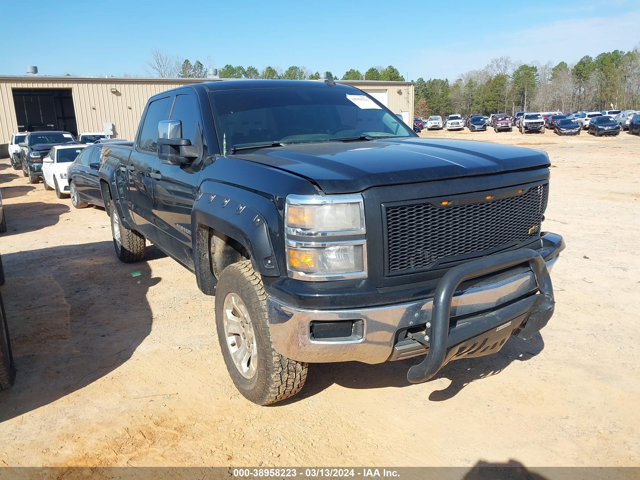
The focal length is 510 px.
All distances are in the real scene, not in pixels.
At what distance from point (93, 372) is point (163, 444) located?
1.27m

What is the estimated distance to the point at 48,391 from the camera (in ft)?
12.2

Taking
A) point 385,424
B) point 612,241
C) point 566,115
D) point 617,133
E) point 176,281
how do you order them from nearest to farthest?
point 385,424 < point 176,281 < point 612,241 < point 617,133 < point 566,115

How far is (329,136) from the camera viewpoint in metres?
4.10

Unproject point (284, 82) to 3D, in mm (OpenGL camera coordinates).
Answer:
(-319, 1400, -4559)

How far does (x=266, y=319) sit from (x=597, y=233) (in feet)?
22.3

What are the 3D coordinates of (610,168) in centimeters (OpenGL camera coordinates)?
(1011, 248, -1789)

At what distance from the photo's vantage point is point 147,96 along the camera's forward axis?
3375 cm

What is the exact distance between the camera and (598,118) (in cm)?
4128

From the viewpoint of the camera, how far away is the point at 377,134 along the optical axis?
4.27 meters

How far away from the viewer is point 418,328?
290 centimetres

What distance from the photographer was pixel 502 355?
411 centimetres

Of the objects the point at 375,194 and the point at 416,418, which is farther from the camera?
the point at 416,418

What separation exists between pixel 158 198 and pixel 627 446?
404 centimetres

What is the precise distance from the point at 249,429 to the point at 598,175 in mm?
16109

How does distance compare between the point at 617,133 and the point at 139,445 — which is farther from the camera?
the point at 617,133

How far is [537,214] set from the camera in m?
3.50

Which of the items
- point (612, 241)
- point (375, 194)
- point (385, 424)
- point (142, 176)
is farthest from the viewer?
point (612, 241)

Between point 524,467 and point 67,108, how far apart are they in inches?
1778

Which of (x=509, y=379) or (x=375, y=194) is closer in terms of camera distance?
(x=375, y=194)

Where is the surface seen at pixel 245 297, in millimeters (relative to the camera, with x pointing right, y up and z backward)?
(-453, -352, -3125)

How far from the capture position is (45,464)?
2918 mm

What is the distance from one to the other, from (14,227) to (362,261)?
10.1m
